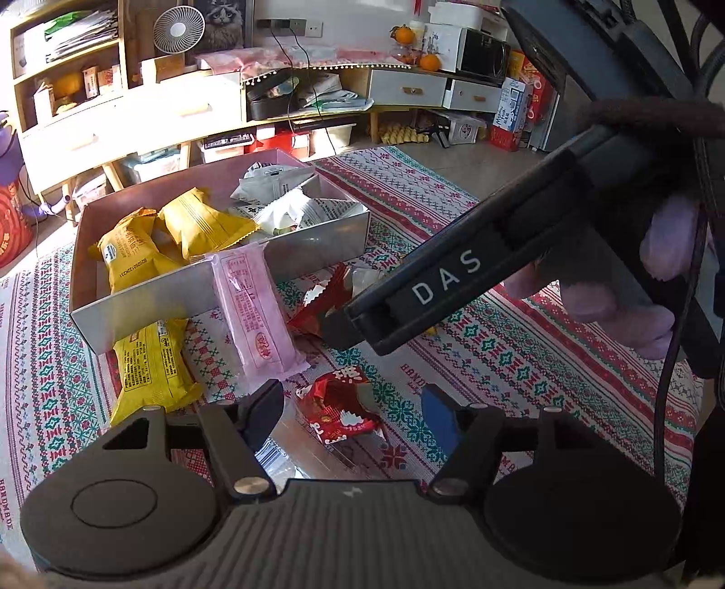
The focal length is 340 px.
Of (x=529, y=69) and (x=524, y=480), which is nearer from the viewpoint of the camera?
(x=524, y=480)

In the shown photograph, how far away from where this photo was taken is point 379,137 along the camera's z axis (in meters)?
1.464

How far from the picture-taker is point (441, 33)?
1.231 metres

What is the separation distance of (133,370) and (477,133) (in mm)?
2070

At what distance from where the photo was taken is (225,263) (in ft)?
0.664

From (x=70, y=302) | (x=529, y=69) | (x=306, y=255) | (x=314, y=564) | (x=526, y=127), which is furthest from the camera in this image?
(x=526, y=127)

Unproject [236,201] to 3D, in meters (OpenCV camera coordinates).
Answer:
(-0.135, -0.126, 0.365)

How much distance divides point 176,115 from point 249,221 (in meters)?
0.938

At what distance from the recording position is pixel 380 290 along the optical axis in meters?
0.112

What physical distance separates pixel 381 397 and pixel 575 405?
0.148 meters

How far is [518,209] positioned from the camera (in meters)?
0.084

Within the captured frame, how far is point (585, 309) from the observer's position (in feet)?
0.372

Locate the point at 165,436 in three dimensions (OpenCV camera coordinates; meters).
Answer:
(-0.049, 0.033, 0.074)

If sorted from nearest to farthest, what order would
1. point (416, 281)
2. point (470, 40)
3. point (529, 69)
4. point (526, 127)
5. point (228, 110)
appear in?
point (416, 281), point (228, 110), point (470, 40), point (529, 69), point (526, 127)

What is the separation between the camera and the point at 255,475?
6.4 centimetres

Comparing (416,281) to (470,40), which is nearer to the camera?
(416,281)

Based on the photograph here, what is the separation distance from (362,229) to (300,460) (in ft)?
0.642

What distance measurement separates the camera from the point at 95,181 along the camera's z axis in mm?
839

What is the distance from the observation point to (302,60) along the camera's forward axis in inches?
38.13

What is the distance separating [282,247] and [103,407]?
0.588ft

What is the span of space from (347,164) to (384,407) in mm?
391

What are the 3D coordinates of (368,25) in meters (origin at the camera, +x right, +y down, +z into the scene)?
(0.077, -1.355, 1.179)

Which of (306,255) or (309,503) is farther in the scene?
(306,255)
